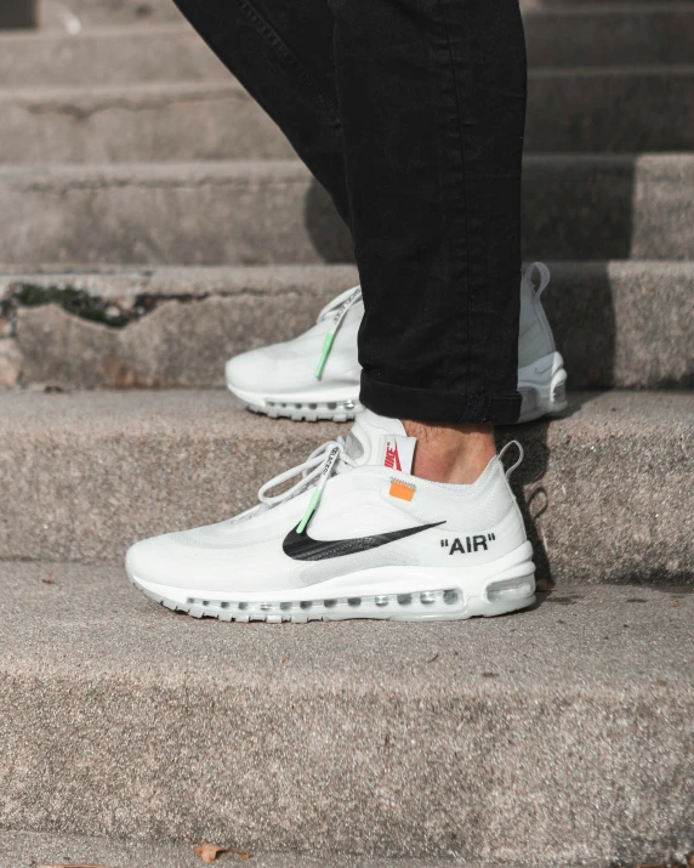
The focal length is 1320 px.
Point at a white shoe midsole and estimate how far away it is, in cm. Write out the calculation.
Pixel: (368, 582)
Edge pixels: (142, 589), (532, 571)
Size in pixels = √((532 - 142)² + (589 - 571)²) = 390 px
Physical size ≈ 28.9 cm
Depth = focal length × physical size / size in pixels = 1320 × 28.9 / 390 = 97.8 cm
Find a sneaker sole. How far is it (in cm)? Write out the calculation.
Pixel: (371, 594)
Edge pixels: (135, 586), (532, 586)
Size in pixels = 532 - 135 = 397 px
Physical size ≈ 29.6 cm
Depth = focal length × physical size / size in pixels = 1320 × 29.6 / 397 = 98.4 cm
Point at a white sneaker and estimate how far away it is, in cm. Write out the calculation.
Pixel: (352, 542)
Edge pixels: (126, 563), (523, 527)
Size in pixels = √((523 - 126)² + (563 - 527)²) = 399 px
Physical size ≈ 29.8 cm
Depth = focal length × physical size / size in pixels = 1320 × 29.8 / 399 = 98.6 cm
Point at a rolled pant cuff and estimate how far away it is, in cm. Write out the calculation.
Pixel: (438, 404)
Edge pixels: (359, 396), (519, 412)
Size in pixels = √((519 - 359)² + (412 - 396)²) = 161 px
Physical size ≈ 11.6 cm
Depth = focal length × physical size / size in pixels = 1320 × 11.6 / 161 = 95.1 cm
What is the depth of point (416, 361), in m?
0.934
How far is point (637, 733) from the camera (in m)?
0.876
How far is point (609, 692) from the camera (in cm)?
87.6
